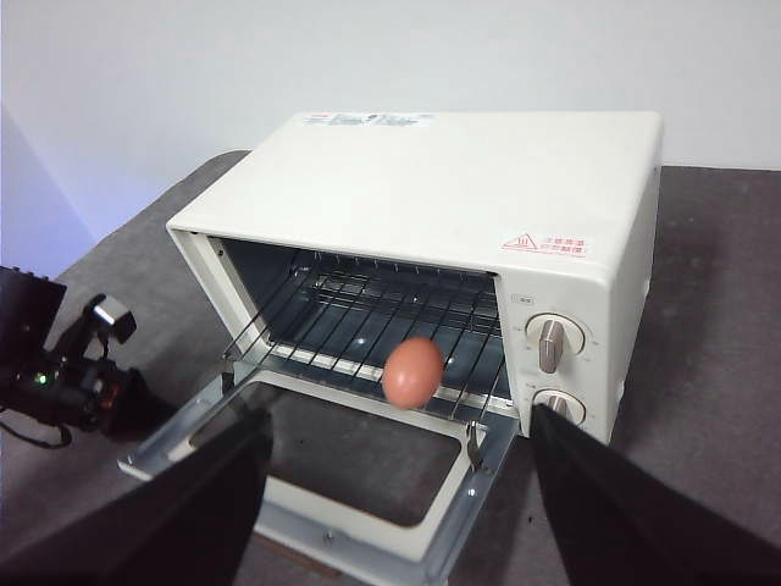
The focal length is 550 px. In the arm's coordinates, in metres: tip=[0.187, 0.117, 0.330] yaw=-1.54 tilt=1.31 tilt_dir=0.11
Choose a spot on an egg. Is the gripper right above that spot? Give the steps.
Egg: at (413, 365)
Where the gripper would land: below the image
Offset right in the image ≈ -0.038 m
Offset up in the image ≈ 0.202 m
Image right, in the arm's axes = (cos(yaw), sin(yaw)) = (cos(-1.54), sin(-1.54)) = (0.031, -1.000)
Image up, in the arm's axes = (-sin(yaw), cos(yaw)) = (1.000, 0.031)
Move = offset right × image right + offset up × image up = -0.038 × (0.031, -1.000) + 0.202 × (1.000, 0.031) = (0.201, 0.044) m
Target = tip + move = (0.187, 0.117) + (0.201, 0.044) = (0.388, 0.161) m
Length of the move = √(0.201² + 0.044²) = 0.206 m
Lined up (within 0.02 m)? 0.206 ≥ 0.02, so no
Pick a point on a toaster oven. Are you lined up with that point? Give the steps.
Toaster oven: at (489, 235)
Where the gripper would land: below the image
Offset right in the image ≈ 0.033 m
Offset up in the image ≈ 0.225 m
Image right, in the arm's axes = (cos(yaw), sin(yaw)) = (cos(-1.54), sin(-1.54)) = (0.031, -1.000)
Image up, in the arm's axes = (-sin(yaw), cos(yaw)) = (1.000, 0.031)
Move = offset right × image right + offset up × image up = 0.033 × (0.031, -1.000) + 0.225 × (1.000, 0.031) = (0.226, -0.026) m
Target = tip + move = (0.187, 0.117) + (0.226, -0.026) = (0.413, 0.091) m
Length of the move = √(0.226² + (-0.026)²) = 0.227 m
Lined up (within 0.02 m)? 0.227 ≥ 0.02, so no
